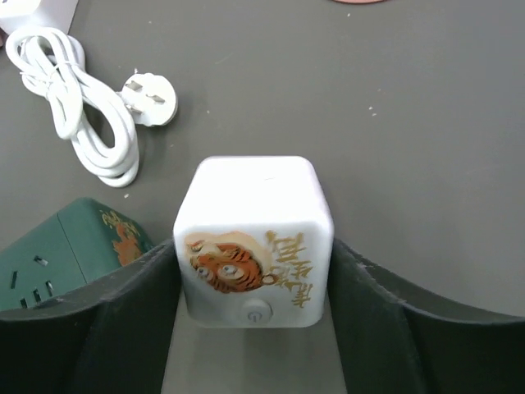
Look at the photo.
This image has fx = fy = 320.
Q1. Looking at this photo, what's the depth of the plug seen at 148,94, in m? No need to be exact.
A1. ~0.21 meters

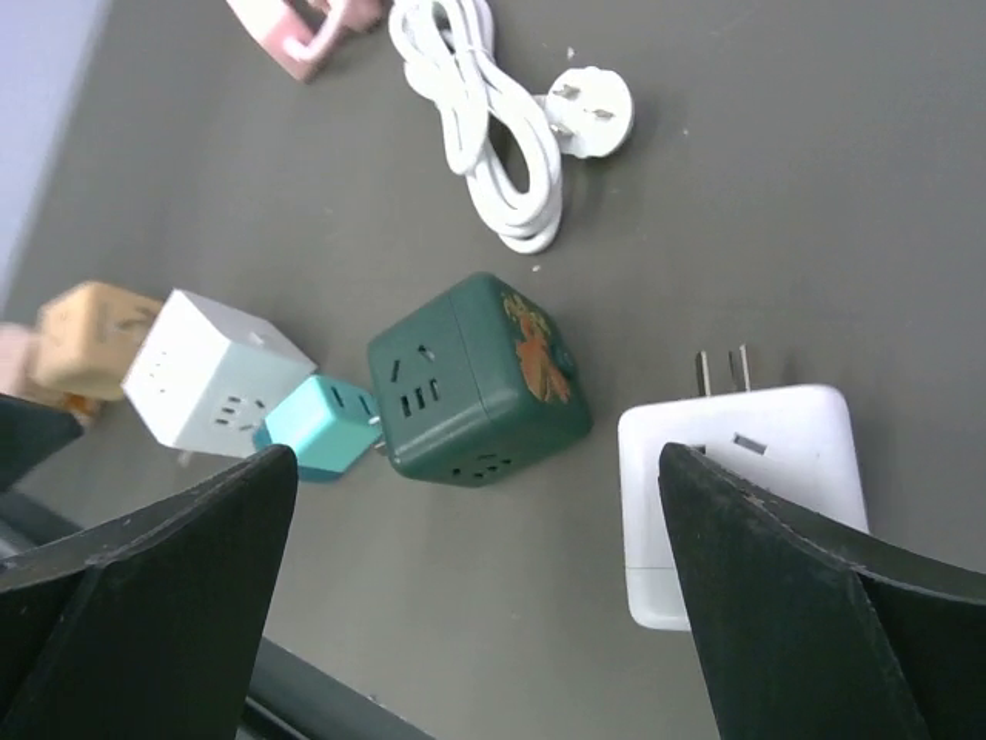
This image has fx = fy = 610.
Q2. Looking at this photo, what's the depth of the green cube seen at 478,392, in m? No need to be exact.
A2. ~0.19 meters

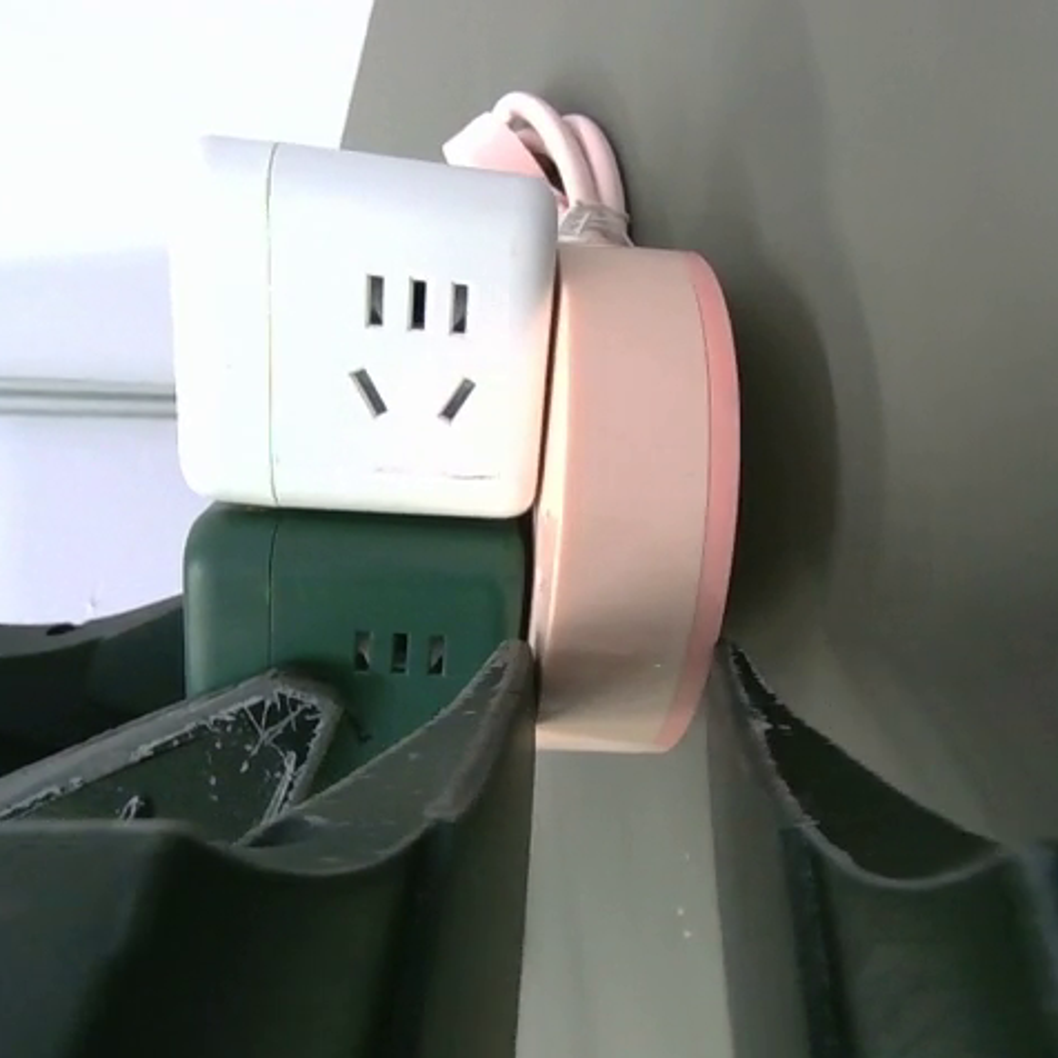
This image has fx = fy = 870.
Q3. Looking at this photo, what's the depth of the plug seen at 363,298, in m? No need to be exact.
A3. ~0.14 meters

